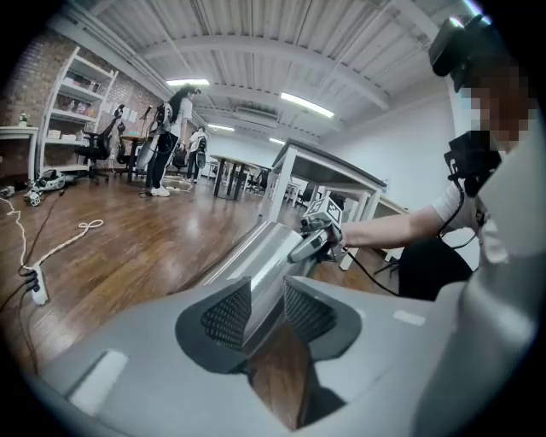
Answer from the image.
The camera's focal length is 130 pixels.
Kindly provide the distance between the surface at 291,301 and the surface at 390,251. Report lengths in centimeters. Answer: I'd say 187.9 centimetres.
How far from the camera would you say the surface at 163,134 is? Report lengths in centimeters. Answer: Looks like 100.8 centimetres.
Would the surface at 291,301 be farther from the viewpoint than the surface at 159,206? True or false? Answer: False
From where this photo was taken, how far away is the surface at 198,220? Report lengths in centimeters. Answer: Maybe 99.8 centimetres.
Can you tell how far the surface at 159,256 is from the camera? Report lengths in centimeters. Answer: Roughly 47.7 centimetres.
Estimate the distance between the camera and the surface at 390,251. Report lengths in centimeters. Answer: 123.5 centimetres from the camera.
Is the camera more than 60 centimetres away from the surface at 174,127? True or false? Answer: True
